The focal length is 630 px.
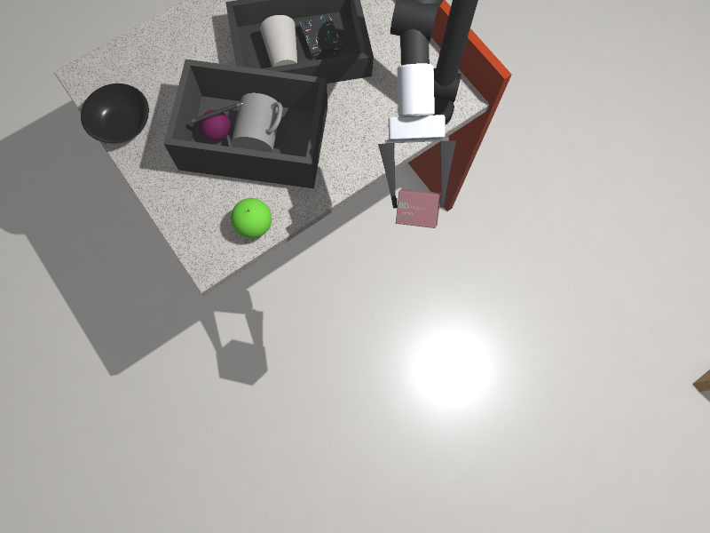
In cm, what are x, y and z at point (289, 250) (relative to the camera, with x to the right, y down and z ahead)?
(-20.8, -5.2, 199.2)

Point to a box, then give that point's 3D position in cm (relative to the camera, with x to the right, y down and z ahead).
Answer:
[418,208], at (10.2, -9.4, 100.9)

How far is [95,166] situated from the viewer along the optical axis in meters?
2.062

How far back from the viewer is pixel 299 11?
1.467 m

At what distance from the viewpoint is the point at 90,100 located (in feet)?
4.499

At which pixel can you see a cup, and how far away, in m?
(280,40), 1.384 m

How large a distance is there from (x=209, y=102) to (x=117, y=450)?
1043 mm

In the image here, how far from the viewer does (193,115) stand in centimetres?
137.5

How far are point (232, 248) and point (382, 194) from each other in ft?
2.746

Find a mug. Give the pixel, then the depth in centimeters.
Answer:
(256, 123), 130.7 centimeters

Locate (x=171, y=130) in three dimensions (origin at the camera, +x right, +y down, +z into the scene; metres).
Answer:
(-0.370, -0.275, 1.265)

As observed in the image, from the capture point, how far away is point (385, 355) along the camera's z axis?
190.1 cm

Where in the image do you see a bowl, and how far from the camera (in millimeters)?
(114, 113), 1403 millimeters

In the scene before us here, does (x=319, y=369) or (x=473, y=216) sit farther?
(x=473, y=216)

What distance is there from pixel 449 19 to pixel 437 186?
0.866 metres

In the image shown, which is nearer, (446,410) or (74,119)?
(446,410)

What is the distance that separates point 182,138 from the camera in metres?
1.325

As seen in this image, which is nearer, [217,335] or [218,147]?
[218,147]

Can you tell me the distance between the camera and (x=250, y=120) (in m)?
1.308

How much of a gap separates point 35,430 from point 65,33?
135.8 cm

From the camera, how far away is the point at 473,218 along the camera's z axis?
6.682 ft
